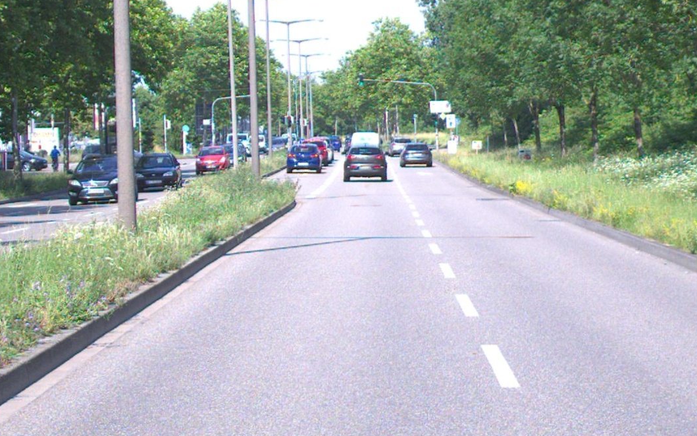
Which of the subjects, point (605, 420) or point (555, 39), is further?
point (555, 39)

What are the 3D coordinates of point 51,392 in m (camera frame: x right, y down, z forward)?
(-1.79, 1.05, 13.73)

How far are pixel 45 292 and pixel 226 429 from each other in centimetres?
657

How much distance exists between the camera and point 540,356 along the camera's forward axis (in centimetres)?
1613

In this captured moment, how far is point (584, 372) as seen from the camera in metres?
15.0

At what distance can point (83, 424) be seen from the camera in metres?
12.3

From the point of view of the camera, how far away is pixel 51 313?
15.6 m

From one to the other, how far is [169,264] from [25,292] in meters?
5.15

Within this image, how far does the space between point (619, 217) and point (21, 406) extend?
94.5 feet

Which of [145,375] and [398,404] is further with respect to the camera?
[145,375]

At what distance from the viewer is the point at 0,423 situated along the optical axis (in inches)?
488

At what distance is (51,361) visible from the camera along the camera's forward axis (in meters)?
14.6

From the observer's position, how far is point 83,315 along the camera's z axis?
672 inches

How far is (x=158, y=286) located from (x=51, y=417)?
29.2ft

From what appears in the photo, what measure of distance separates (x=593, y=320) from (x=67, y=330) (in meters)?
5.25

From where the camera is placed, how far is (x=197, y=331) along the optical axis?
716 inches

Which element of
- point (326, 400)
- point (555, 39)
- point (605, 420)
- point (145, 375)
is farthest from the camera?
point (555, 39)

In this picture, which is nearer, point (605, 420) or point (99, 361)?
point (605, 420)

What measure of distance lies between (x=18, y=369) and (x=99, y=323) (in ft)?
10.8

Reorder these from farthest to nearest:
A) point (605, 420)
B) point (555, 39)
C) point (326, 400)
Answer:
point (555, 39), point (326, 400), point (605, 420)

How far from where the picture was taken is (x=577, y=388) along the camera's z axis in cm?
1405

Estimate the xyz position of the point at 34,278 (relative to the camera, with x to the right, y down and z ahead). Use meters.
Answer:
(-2.54, 0.48, 18.34)

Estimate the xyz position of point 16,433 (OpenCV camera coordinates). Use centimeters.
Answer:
(-174, 112, 1191)
